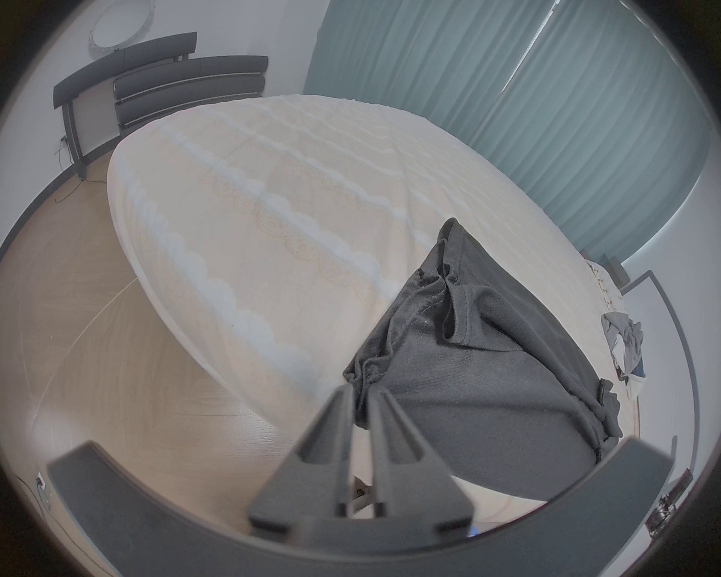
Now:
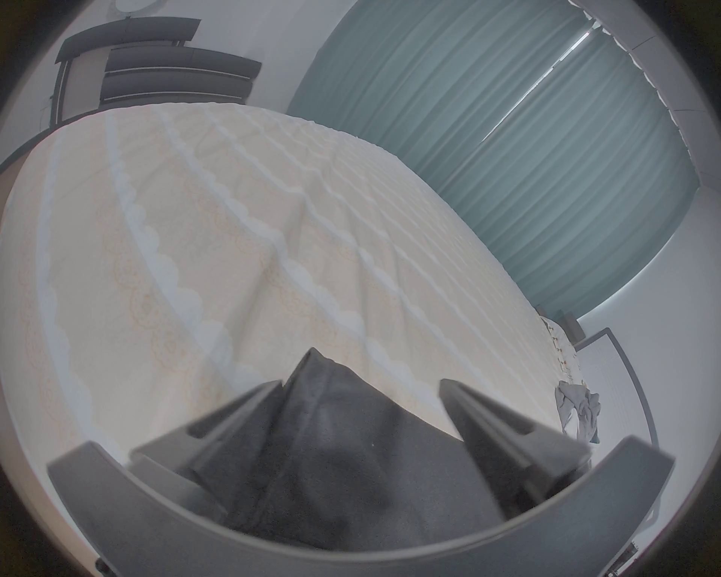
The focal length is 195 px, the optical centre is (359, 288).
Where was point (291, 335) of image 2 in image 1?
[429, 220]
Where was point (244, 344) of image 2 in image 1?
[412, 221]
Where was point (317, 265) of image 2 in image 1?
[423, 192]
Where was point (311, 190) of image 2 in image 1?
[394, 152]
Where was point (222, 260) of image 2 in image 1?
[381, 186]
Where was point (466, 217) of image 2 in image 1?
[499, 168]
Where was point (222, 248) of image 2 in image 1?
[377, 180]
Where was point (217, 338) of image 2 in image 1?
[401, 216]
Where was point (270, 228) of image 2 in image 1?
[391, 172]
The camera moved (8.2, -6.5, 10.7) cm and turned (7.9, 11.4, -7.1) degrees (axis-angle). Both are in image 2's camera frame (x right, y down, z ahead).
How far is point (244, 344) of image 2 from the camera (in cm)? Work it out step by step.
In image 1: (412, 221)
Lens distortion: too large to triangulate
Estimated depth ≈ 9.2 cm
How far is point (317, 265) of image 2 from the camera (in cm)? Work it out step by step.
In image 1: (423, 192)
Lens distortion: too large to triangulate
Estimated depth ≈ 15.5 cm
